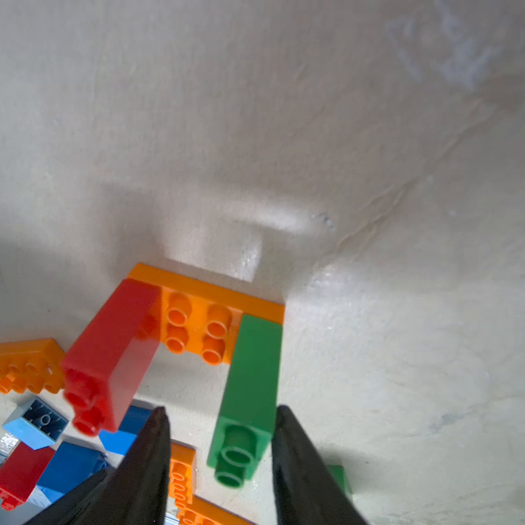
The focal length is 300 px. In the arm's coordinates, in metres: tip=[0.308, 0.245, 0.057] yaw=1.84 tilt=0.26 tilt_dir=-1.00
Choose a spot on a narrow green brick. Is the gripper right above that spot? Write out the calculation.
Narrow green brick: at (244, 429)
Where the gripper would land: (222, 428)
Gap right in the image ~ 0.008 m
Gap up in the image ~ 0.009 m
Image right, in the arm's axes = (cos(yaw), sin(yaw)) = (cos(1.84), sin(1.84)) = (-0.266, 0.964)
Image up, in the arm's axes = (-sin(yaw), cos(yaw)) = (-0.964, -0.266)
Move = gap right * image right + gap up * image up = 0.008 * (-0.266, 0.964) + 0.009 * (-0.964, -0.266) = (-0.011, 0.005) m
Goal = tip + move = (0.308, 0.245) + (-0.011, 0.005) = (0.297, 0.250) m
Distance to move = sqrt((-0.011)**2 + 0.005**2) = 0.012 m
Lined up (within 0.02 m)? 0.012 < 0.02, so yes
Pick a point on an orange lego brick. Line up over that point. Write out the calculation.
Orange lego brick: at (22, 363)
Where the gripper would land: (222, 428)
Gap right in the image ~ -0.131 m
Gap up in the image ~ -0.048 m, after correcting for the viewing angle (in raw pixels, the point is above the landing spot)
Image right, in the arm's axes = (cos(yaw), sin(yaw)) = (cos(1.84), sin(1.84)) = (-0.266, 0.964)
Image up, in the arm's axes = (-sin(yaw), cos(yaw)) = (-0.964, -0.266)
Move = gap right * image right + gap up * image up = -0.131 * (-0.266, 0.964) + (-0.048) * (-0.964, -0.266) = (0.081, -0.114) m
Goal = tip + move = (0.308, 0.245) + (0.081, -0.114) = (0.389, 0.131) m
Distance to move = sqrt(0.081**2 + (-0.114)**2) = 0.140 m
Lined up already (within 0.02 m)? 0.140 >= 0.02, so no
